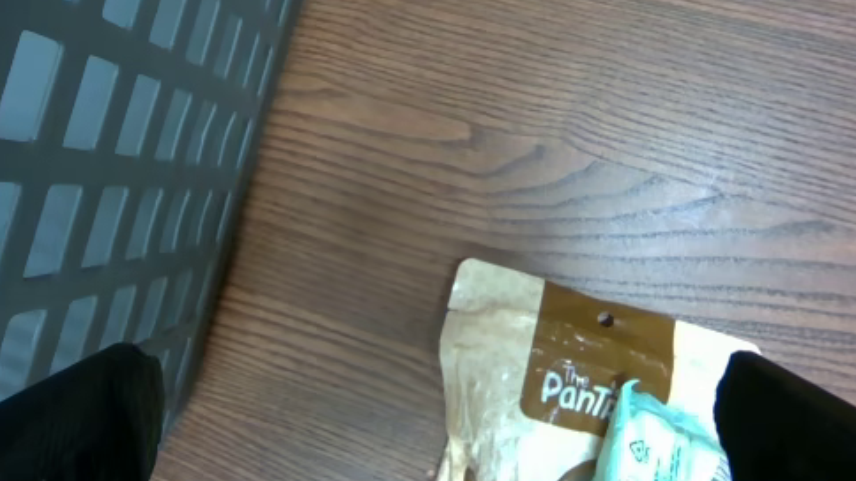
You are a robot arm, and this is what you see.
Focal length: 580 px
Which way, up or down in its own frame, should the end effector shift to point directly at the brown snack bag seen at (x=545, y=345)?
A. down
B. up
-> A. down
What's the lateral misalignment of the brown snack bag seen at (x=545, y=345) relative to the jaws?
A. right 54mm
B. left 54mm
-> A. right 54mm
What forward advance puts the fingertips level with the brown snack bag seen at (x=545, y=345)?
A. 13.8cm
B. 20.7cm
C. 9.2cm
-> A. 13.8cm
